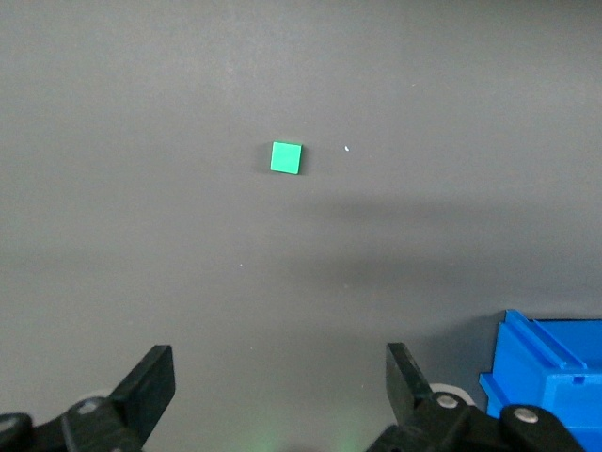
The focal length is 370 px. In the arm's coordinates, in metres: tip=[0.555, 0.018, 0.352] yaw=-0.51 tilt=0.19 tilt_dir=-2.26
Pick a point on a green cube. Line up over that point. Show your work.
Green cube: at (286, 157)
Where the gripper would land: (304, 203)
Offset right in the picture ≈ -0.022 m
Offset up in the picture ≈ 0.066 m
Picture right, in the arm's axes = (cos(yaw), sin(yaw)) = (cos(-0.51), sin(-0.51)) = (0.873, -0.488)
Picture up, in the arm's axes = (-sin(yaw), cos(yaw)) = (0.488, 0.873)
Move = offset right × picture right + offset up × picture up = -0.022 × (0.873, -0.488) + 0.066 × (0.488, 0.873) = (0.013, 0.068) m
New position = tip + move = (0.555, 0.018) + (0.013, 0.068) = (0.568, 0.086) m
Distance to move = √(0.013² + 0.068²) = 0.069 m
Lined up already (within 0.02 m)? 0.069 ≥ 0.02, so no
